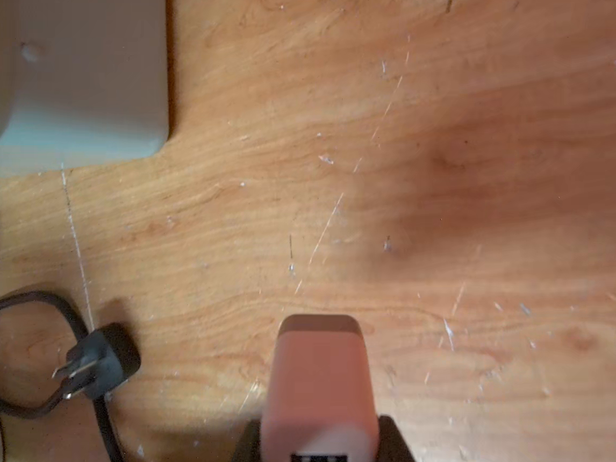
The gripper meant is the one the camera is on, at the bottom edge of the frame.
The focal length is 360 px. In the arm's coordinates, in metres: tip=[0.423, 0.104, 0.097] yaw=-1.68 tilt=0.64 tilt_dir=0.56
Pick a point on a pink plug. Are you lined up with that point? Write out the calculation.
Pink plug: at (319, 381)
Spot straight below the gripper: (321, 438)
Error right in the image ≈ 0.006 m
Error up in the image ≈ 0.019 m
Image right, in the arm's axes = (cos(yaw), sin(yaw)) = (cos(-1.68), sin(-1.68)) = (-0.109, -0.994)
Image up, in the arm's axes = (-sin(yaw), cos(yaw)) = (0.994, -0.109)
Move = error right * image right + error up * image up = 0.006 * (-0.109, -0.994) + 0.019 * (0.994, -0.109) = (0.018, -0.008) m
Target = tip + move = (0.423, 0.104) + (0.018, -0.008) = (0.441, 0.096) m
Distance to move = sqrt(0.018^2 + (-0.008)^2) = 0.01970 m
Lined up (within 0.02 m)? 0.01970 < 0.02, so yes
